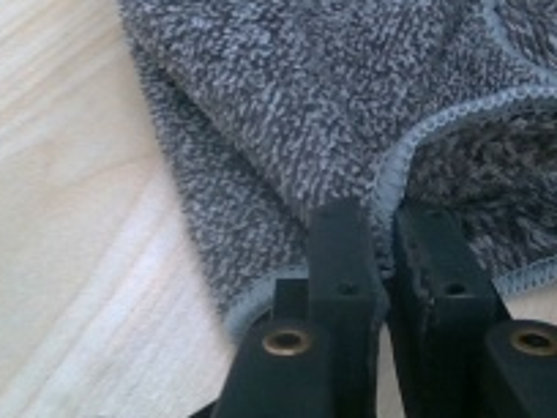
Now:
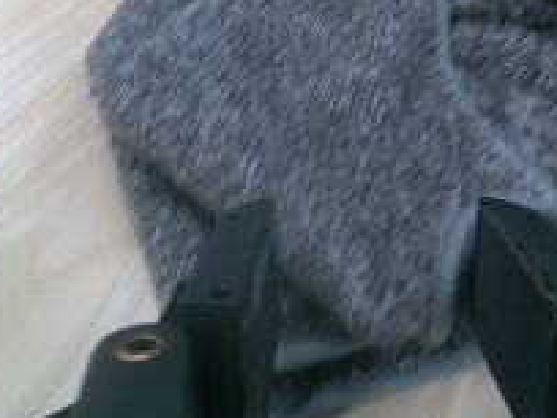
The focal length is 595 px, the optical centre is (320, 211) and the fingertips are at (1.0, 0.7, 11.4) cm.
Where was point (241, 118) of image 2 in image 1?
[274, 38]
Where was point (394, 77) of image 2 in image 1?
[444, 12]
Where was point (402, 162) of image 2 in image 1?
[438, 99]
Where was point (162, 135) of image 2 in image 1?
[186, 46]
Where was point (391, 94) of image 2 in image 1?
[439, 28]
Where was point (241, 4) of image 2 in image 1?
out of view
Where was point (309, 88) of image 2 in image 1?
[352, 12]
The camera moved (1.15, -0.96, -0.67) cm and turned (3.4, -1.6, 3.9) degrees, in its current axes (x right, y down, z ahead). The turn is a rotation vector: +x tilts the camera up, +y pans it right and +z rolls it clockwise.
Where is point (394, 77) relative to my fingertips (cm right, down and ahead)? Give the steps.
Match in image 1: (444, 12)
Lens distortion: small
Without the rotation = (444, 12) rotated by (-3.4, 1.6, -3.9) degrees = (447, 41)
Shift in x = 447 − 394 = 53 px
Pixels from centre = 447 − 320 = 127 px
Depth = (focal length × move right − pixels from centre × move ahead) / shift = (595 × 1.15 − 127 × (-0.67)) / 53 = (684.25 − (-85.09)) / 53 = 769.34 / 53 = 14.5 cm
Right of the camera = (x − centre x) × depth / focal length = (394 − 320) × 14.5 / 595 = 1.8 cm
Down from the camera = (y − centre y) × depth / focal length = (77 − 211) × 14.5 / 595 = -3.3 cm
Offset = (right, down, depth) − fingertips = (1.8, -3.3, 14.5) − (1.0, 0.7, 11.4) = (0.8, -4.0, 3.1) cm
Between the fingers? no
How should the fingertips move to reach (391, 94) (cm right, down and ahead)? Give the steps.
Match in image 1: (439, 28)
Lens distortion: small
Without the rotation = (439, 28) rotated by (-3.4, 1.6, -3.9) degrees = (443, 57)
Shift in x = 443 − 391 = 52 px
Pixels from centre = 443 − 320 = 123 px
Depth = (focal length × move right − pixels from centre × move ahead) / shift = (595 × 1.15 − 123 × (-0.67)) / 52 = (684.25 − (-82.41)) / 52 = 766.66 / 52 = 14.7 cm
Right of the camera = (x − centre x) × depth / focal length = (391 − 320) × 14.7 / 595 = 1.8 cm
Down from the camera = (y − centre y) × depth / focal length = (94 − 211) × 14.7 / 595 = -2.9 cm
Offset = (right, down, depth) − fingertips = (1.8, -2.9, 14.7) − (1.0, 0.7, 11.4) = (0.8, -3.6, 3.3) cm
Between the fingers? no
